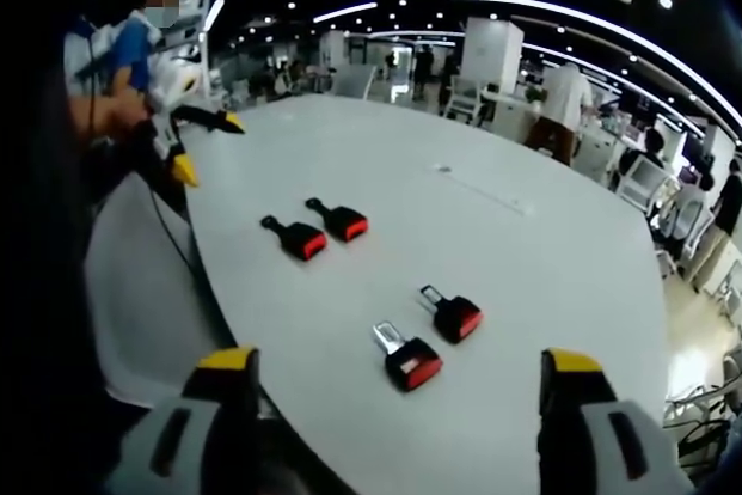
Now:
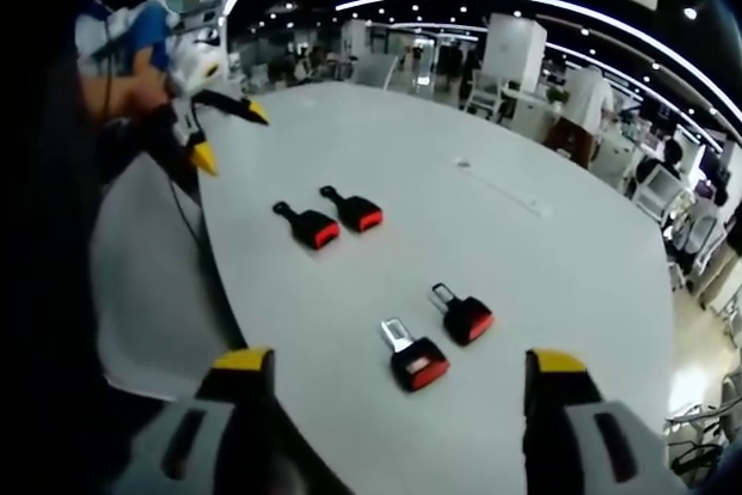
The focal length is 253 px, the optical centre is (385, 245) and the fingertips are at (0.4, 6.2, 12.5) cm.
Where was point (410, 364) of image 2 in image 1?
[404, 364]
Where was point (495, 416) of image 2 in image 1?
[492, 411]
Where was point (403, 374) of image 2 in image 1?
[398, 374]
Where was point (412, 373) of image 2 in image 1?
[407, 373]
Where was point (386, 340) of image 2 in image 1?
[379, 343]
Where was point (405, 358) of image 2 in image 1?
[398, 359]
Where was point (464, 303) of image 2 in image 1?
[452, 302]
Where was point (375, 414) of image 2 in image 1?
[373, 415]
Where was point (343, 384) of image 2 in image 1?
[339, 388]
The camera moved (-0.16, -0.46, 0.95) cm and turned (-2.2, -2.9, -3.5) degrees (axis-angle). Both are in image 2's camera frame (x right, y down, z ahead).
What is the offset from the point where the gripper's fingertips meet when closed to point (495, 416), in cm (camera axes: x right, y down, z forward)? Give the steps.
In image 1: (492, 411)
Lens distortion: too large to triangulate
Depth by eye ≈ 20.9 cm
Right of the camera ≈ 11.9 cm
Down from the camera ≈ 18.6 cm
From the fingertips = (right, down, depth) - fingertips = (11.9, 18.6, 20.9) - (0.4, 6.2, 12.5) = (11.5, 12.4, 8.4) cm
Would the fingertips close on that exact spot? no
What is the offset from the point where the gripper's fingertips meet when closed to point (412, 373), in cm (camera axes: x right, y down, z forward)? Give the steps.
In image 1: (407, 373)
Lens distortion: small
With the camera's turn undone = (407, 373) rotated by (2.2, 2.9, 3.5) degrees = (412, 363)
Parallax in y = 363 - 373 = -10 px
Pixels from centre = 363 - 245 = 118 px
Depth = (focal length * move down - pixels from centre * move ahead) / parallax = (253 * (-0.46) - 118 * 0.95) / (-10) = (-116.38 - 112.1) / (-10) = -228.48 / (-10) = 22.8 cm
Right of the camera ≈ 2.7 cm
Down from the camera ≈ 12.8 cm
From the fingertips = (right, down, depth) - fingertips = (2.7, 12.8, 22.8) - (0.4, 6.2, 12.5) = (2.3, 6.6, 10.3) cm
Would the fingertips close on that exact spot? no
